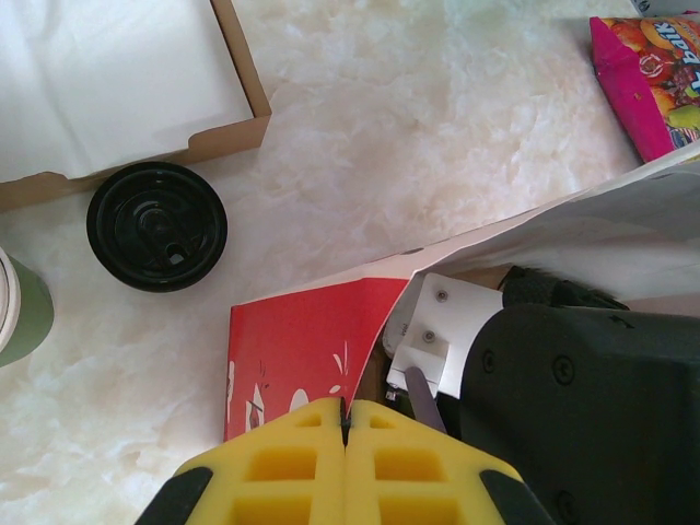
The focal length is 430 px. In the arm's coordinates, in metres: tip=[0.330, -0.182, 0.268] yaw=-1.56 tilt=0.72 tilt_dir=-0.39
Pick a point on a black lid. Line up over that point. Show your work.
Black lid: at (156, 219)
Where the gripper would land: (235, 372)
Gap right in the image ≈ -0.064 m
Gap up in the image ≈ 0.109 m
Image right, in the arm's axes = (cos(yaw), sin(yaw)) = (cos(-1.56), sin(-1.56)) = (0.011, -1.000)
Image up, in the arm's axes = (-sin(yaw), cos(yaw)) = (1.000, 0.011)
Move = gap right * image right + gap up * image up = -0.064 * (0.011, -1.000) + 0.109 * (1.000, 0.011) = (0.108, 0.065) m
Goal = tip + move = (0.330, -0.182) + (0.108, 0.065) = (0.438, -0.117) m
Distance to move = sqrt(0.108^2 + 0.065^2) = 0.126 m
Lined up already (within 0.02 m)? 0.126 >= 0.02, so no
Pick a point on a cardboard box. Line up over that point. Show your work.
Cardboard box: at (222, 141)
Where the gripper would land: (235, 372)
Gap right in the image ≈ -0.023 m
Gap up in the image ≈ 0.169 m
Image right, in the arm's axes = (cos(yaw), sin(yaw)) = (cos(-1.56), sin(-1.56)) = (0.011, -1.000)
Image up, in the arm's axes = (-sin(yaw), cos(yaw)) = (1.000, 0.011)
Move = gap right * image right + gap up * image up = -0.023 * (0.011, -1.000) + 0.169 * (1.000, 0.011) = (0.169, 0.025) m
Goal = tip + move = (0.330, -0.182) + (0.169, 0.025) = (0.499, -0.157) m
Distance to move = sqrt(0.169^2 + 0.025^2) = 0.171 m
Lined up already (within 0.02 m)? 0.171 >= 0.02, so no
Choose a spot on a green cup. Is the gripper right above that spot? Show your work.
Green cup: at (25, 298)
Where the gripper would land: (235, 372)
Gap right in the image ≈ -0.120 m
Gap up in the image ≈ 0.042 m
Image right, in the arm's axes = (cos(yaw), sin(yaw)) = (cos(-1.56), sin(-1.56)) = (0.011, -1.000)
Image up, in the arm's axes = (-sin(yaw), cos(yaw)) = (1.000, 0.011)
Move = gap right * image right + gap up * image up = -0.120 * (0.011, -1.000) + 0.042 * (1.000, 0.011) = (0.041, 0.120) m
Goal = tip + move = (0.330, -0.182) + (0.041, 0.120) = (0.371, -0.062) m
Distance to move = sqrt(0.041^2 + 0.120^2) = 0.127 m
Lined up (within 0.02 m)? 0.127 >= 0.02, so no
